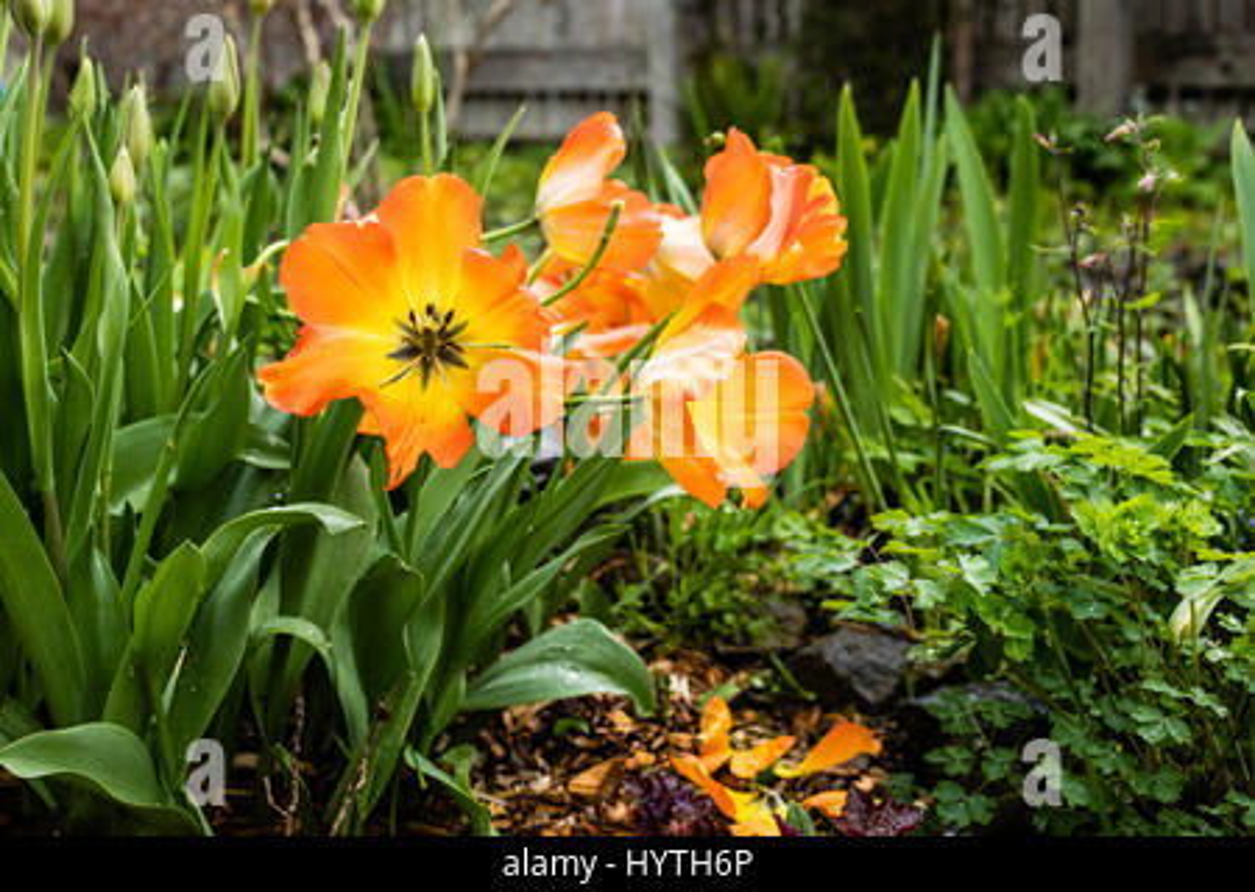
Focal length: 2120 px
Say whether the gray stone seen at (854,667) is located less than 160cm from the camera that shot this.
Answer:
yes
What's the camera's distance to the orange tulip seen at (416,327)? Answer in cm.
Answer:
It's about 87.0cm away.
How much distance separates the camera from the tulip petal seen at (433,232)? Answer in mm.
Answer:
That's 858mm.
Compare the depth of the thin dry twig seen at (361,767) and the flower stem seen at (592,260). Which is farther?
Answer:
The thin dry twig is further away.
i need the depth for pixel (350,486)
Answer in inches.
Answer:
Estimated at 40.6in.
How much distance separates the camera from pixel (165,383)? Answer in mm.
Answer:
1078mm from the camera.
